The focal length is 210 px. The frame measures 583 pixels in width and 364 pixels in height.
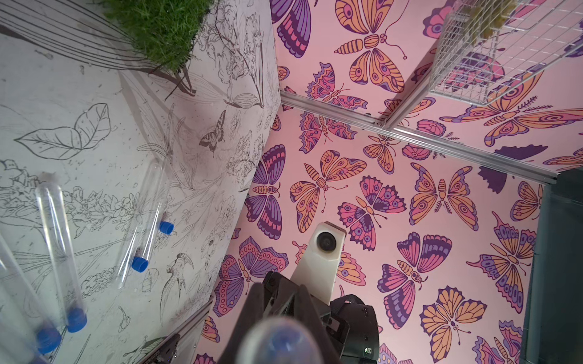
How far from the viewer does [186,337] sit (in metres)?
0.554

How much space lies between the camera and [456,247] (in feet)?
2.303

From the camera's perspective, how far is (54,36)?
0.132 meters

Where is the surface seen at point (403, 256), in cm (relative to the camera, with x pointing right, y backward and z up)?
(36.1, -70.1, -22.6)

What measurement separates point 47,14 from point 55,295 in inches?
8.80

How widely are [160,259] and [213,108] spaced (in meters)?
0.255

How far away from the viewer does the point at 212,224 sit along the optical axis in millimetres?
499

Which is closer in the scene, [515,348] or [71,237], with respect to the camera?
[71,237]

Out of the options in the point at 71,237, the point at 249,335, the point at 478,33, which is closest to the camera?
the point at 249,335

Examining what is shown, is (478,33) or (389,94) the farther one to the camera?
(389,94)

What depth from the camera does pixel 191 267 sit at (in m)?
0.457

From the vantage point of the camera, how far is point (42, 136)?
0.464ft

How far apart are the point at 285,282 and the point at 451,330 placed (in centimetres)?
74.6

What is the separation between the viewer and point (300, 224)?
0.729m

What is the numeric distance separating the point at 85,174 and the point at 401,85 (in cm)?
70.2

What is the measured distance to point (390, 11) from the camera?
1.423 feet

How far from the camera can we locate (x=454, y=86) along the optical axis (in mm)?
541

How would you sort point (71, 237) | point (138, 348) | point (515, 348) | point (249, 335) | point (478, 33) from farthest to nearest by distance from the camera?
1. point (515, 348)
2. point (138, 348)
3. point (478, 33)
4. point (71, 237)
5. point (249, 335)

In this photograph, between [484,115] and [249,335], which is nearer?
[249,335]

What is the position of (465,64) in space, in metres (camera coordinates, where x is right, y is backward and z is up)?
(0.383, -0.477, 0.244)

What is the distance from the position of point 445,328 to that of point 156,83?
3.027 ft

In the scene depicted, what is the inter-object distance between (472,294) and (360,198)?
42.3 centimetres

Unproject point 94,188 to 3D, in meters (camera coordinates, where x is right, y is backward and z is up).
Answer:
(-0.192, -0.190, -0.006)
